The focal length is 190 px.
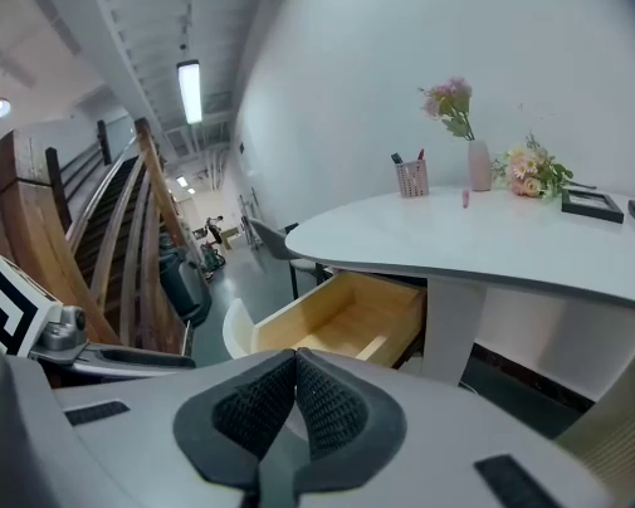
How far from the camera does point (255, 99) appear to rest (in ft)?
5.522

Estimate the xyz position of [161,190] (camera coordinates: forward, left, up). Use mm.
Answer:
(1903, 1973, 828)

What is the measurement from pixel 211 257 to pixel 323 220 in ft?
11.864

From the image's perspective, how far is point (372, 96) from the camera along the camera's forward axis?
0.704 meters

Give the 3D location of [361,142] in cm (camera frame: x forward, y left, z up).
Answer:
(89.6, -23.5, 56.7)

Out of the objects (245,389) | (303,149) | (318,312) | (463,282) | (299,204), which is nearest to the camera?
(245,389)

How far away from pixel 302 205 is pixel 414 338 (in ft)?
5.221

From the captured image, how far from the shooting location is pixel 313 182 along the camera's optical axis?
57.18 inches

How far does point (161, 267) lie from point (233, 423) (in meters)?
1.987

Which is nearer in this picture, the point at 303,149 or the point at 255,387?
the point at 255,387

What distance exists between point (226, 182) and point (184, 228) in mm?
2014

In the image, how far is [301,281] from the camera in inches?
79.67

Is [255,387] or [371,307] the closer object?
[255,387]

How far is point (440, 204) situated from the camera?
15.44 inches

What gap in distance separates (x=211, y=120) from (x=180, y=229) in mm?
1996

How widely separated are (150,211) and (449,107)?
98.18 inches

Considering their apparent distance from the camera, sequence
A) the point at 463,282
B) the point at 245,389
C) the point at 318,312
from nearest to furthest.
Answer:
1. the point at 245,389
2. the point at 463,282
3. the point at 318,312

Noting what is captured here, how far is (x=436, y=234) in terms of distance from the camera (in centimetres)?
25.8

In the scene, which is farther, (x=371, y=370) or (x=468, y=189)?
(x=468, y=189)

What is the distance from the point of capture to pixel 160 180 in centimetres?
186.4

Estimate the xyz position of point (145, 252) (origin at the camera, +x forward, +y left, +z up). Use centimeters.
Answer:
(121.9, 142.5, 1.6)

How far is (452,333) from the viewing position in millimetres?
354

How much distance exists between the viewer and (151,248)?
1351mm
